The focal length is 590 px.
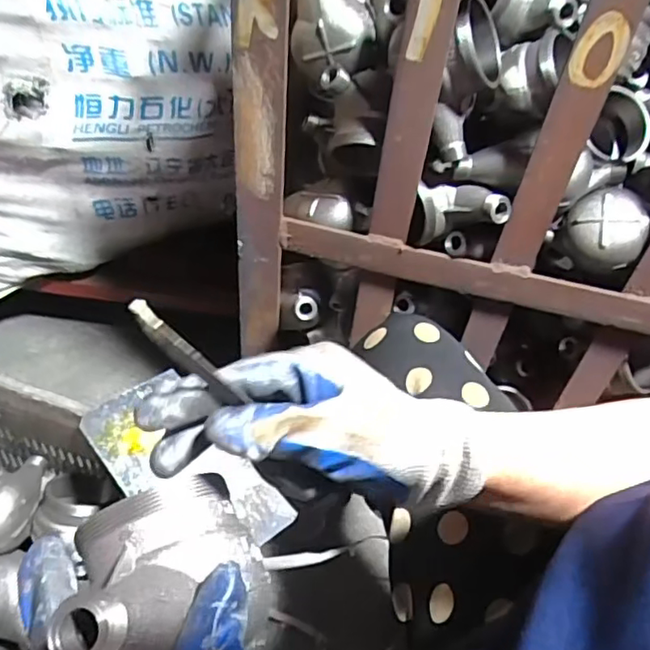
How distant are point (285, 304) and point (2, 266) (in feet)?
1.620

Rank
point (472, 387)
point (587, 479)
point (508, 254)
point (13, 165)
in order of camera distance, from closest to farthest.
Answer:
point (587, 479) → point (472, 387) → point (508, 254) → point (13, 165)

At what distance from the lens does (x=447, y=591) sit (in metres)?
0.447

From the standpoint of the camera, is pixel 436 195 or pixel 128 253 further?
pixel 128 253

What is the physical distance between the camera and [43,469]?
2.431 ft

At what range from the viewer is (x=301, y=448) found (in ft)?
0.905

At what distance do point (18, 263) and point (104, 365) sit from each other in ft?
0.720

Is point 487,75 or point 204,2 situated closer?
point 487,75

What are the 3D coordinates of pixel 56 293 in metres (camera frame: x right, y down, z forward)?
(-0.458, -0.054, 1.019)

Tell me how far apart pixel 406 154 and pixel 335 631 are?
0.596 m

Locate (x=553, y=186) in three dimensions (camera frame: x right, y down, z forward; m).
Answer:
(0.205, -0.124, 0.529)

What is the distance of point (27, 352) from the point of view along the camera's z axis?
3.421 feet

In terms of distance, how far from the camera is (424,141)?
0.561m

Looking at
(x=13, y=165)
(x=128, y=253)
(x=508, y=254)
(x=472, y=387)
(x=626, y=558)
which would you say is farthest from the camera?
(x=128, y=253)

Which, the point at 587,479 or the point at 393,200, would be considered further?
the point at 393,200

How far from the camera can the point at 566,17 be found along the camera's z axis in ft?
1.780

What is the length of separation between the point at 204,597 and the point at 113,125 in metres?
0.722

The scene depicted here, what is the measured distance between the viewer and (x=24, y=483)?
70.5 cm

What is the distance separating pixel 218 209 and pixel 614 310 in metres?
0.673

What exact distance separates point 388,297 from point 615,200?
0.815 ft

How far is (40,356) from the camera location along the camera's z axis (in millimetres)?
1038

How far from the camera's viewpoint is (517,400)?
2.579ft

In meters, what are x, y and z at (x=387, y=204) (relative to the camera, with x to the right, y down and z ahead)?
(0.063, -0.120, 0.594)
